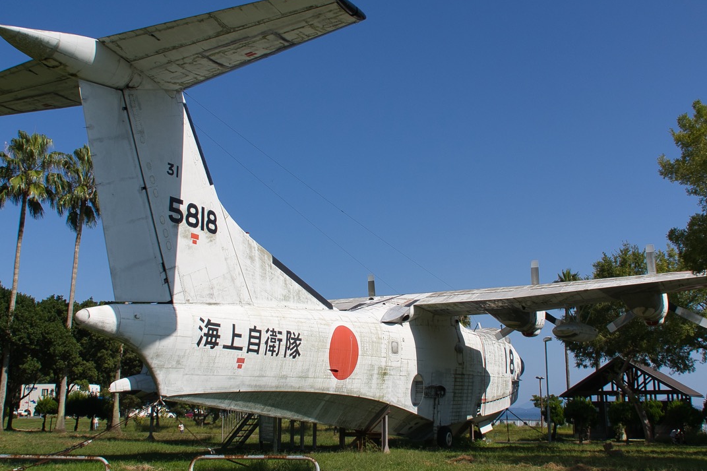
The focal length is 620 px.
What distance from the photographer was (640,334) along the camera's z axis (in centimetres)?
2651

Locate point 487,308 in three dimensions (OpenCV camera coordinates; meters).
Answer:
(4.13, 2.25, 19.19)

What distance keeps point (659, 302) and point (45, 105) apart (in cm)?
1588

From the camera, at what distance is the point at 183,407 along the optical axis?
43.1 m

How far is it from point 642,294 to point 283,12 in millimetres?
13471

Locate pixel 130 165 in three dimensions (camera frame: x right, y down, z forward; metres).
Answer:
(-4.00, -1.25, 11.33)

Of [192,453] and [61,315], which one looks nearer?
[192,453]

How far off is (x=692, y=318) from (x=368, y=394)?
932 centimetres

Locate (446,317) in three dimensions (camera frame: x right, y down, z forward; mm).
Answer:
(3003, 2656, 20134)

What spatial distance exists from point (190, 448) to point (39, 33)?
13934 millimetres

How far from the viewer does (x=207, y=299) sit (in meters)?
12.3

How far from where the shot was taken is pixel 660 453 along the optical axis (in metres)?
19.3

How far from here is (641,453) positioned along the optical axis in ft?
61.5

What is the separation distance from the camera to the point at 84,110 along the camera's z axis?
1070cm

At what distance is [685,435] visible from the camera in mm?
29365

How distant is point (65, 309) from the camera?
36.5 meters

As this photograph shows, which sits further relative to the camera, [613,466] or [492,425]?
[492,425]

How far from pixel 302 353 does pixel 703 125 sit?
12.3 metres

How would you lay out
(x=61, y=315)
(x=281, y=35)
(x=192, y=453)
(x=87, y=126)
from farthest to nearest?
(x=61, y=315) > (x=192, y=453) > (x=87, y=126) > (x=281, y=35)

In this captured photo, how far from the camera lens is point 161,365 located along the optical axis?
11.0 m

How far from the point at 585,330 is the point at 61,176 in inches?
1099

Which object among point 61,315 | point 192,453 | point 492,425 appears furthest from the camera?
point 61,315

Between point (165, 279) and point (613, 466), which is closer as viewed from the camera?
point (165, 279)
